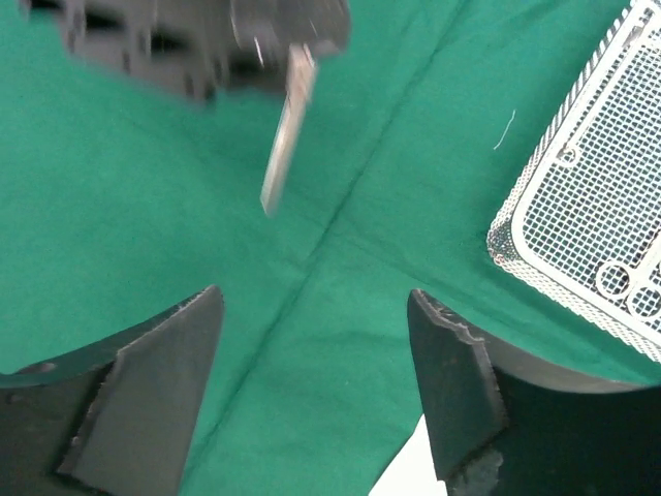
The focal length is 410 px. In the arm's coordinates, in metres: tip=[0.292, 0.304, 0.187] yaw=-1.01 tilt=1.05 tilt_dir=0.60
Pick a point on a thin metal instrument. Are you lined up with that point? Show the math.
Thin metal instrument: at (302, 76)
Going straight down, the gripper lands at: (337, 310)
Gap right in the image ≈ 0.006 m, ignoring height (the point only appears left of the landing spot because of the viewpoint)
Gap up in the image ≈ 0.039 m
Image right, in the arm's axes = (cos(yaw), sin(yaw)) = (cos(-1.01), sin(-1.01)) = (0.532, -0.847)
Image up, in the arm's axes = (-sin(yaw), cos(yaw)) = (0.847, 0.532)
Move = gap right × image right + gap up × image up = 0.006 × (0.532, -0.847) + 0.039 × (0.847, 0.532) = (0.036, 0.016) m
Goal = tip + move = (0.292, 0.304) + (0.036, 0.016) = (0.328, 0.320) m
Distance to move = √(0.036² + 0.016²) = 0.039 m
Lined up (within 0.02 m)? 0.039 ≥ 0.02, so no
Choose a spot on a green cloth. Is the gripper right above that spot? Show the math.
Green cloth: at (131, 211)
Going straight down, the gripper lands at: (337, 310)
Gap right in the image ≈ -0.168 m
Gap up in the image ≈ 0.079 m
Image right, in the arm's axes = (cos(yaw), sin(yaw)) = (cos(-1.01), sin(-1.01)) = (0.532, -0.847)
Image up, in the arm's axes = (-sin(yaw), cos(yaw)) = (0.847, 0.532)
Move = gap right × image right + gap up × image up = -0.168 × (0.532, -0.847) + 0.079 × (0.847, 0.532) = (-0.022, 0.184) m
Goal = tip + move = (0.292, 0.304) + (-0.022, 0.184) = (0.270, 0.488) m
Distance to move = √((-0.022)² + 0.184²) = 0.185 m
Lined up (within 0.02 m)? 0.185 ≥ 0.02, so no
